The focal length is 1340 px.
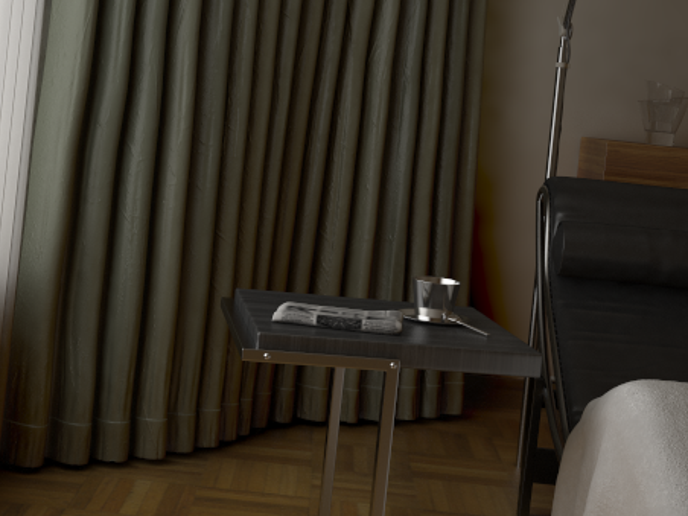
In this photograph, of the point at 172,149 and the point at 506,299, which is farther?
the point at 506,299

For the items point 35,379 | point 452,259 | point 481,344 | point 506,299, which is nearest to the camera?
point 481,344

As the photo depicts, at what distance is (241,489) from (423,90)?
52.6 inches

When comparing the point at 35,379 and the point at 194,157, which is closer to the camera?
the point at 35,379

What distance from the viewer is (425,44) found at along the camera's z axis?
3941 mm

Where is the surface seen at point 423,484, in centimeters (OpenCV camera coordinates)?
(20, 56, 346)

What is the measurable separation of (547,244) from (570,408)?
1.79 feet

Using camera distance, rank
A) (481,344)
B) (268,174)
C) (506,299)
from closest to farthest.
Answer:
(481,344), (268,174), (506,299)

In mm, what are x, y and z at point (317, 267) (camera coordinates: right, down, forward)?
(-76, 24, 3860)

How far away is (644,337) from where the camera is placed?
312cm

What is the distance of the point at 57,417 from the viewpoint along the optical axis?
128 inches

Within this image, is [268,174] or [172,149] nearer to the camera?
[172,149]

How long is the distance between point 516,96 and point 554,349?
1416 millimetres

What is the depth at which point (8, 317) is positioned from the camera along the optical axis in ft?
9.95

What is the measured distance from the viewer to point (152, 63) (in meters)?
3.19

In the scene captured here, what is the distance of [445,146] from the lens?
4026 mm

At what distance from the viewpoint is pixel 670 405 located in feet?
7.31

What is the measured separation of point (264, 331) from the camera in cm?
238

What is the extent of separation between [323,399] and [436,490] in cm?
59

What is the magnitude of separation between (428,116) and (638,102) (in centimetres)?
65

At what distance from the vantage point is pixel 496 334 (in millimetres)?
2619

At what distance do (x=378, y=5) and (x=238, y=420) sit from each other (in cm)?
122

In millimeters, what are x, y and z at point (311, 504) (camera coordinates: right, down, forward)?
(-76, 562, 3192)
